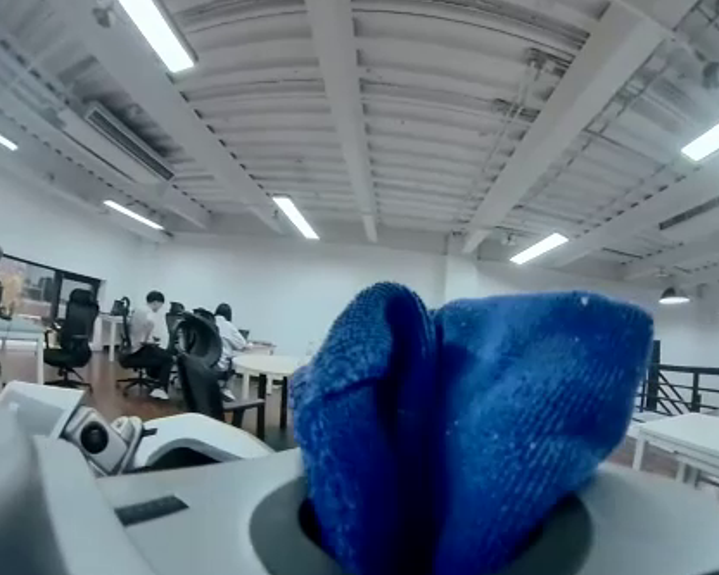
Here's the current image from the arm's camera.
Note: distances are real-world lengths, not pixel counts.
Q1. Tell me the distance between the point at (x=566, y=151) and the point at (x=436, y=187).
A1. 1.48 m

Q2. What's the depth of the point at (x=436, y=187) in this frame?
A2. 2.87 m

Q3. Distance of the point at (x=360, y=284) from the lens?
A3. 4.00 m

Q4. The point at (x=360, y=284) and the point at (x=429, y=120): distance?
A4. 2.54 m

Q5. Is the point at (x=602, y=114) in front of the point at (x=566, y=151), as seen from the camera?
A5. yep

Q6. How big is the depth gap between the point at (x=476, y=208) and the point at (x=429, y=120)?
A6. 1.15 m

